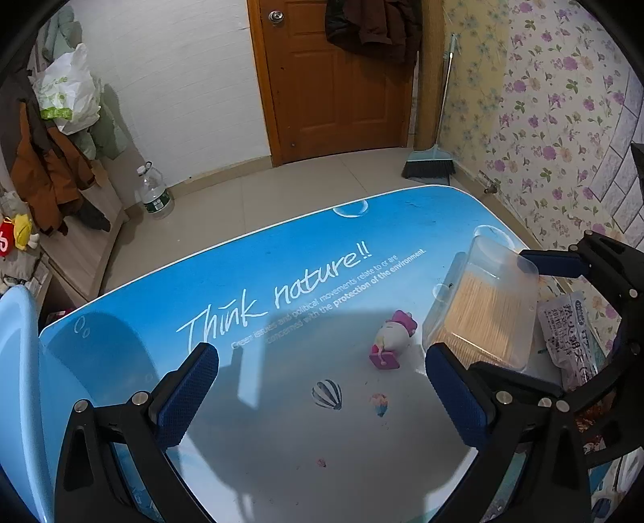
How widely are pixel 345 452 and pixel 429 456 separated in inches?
1.83

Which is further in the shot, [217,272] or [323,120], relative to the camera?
[323,120]

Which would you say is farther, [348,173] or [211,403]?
[348,173]

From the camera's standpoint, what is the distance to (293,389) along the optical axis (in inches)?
5.06

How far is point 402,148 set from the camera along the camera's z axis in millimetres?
1465

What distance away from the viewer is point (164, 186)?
114.0 centimetres

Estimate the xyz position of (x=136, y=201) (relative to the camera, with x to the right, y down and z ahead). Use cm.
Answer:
(-114.8, -44.4, 118.0)

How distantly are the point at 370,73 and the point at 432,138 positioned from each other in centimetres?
53.3

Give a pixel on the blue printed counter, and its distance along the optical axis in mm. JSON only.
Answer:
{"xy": [281, 249], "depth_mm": 198}

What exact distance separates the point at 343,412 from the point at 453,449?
2.72 inches

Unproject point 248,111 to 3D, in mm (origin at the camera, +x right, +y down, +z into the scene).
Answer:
(-381, -851, 1068)

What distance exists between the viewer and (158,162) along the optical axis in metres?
1.081

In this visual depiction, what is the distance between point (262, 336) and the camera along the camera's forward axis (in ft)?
0.494

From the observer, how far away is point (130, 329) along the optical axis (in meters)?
0.156

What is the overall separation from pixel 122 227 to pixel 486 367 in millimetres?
1748

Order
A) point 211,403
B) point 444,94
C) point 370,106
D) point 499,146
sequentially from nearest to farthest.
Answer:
1. point 211,403
2. point 499,146
3. point 444,94
4. point 370,106

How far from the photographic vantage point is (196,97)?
89.8cm

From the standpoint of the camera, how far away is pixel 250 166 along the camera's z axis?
1.316 meters
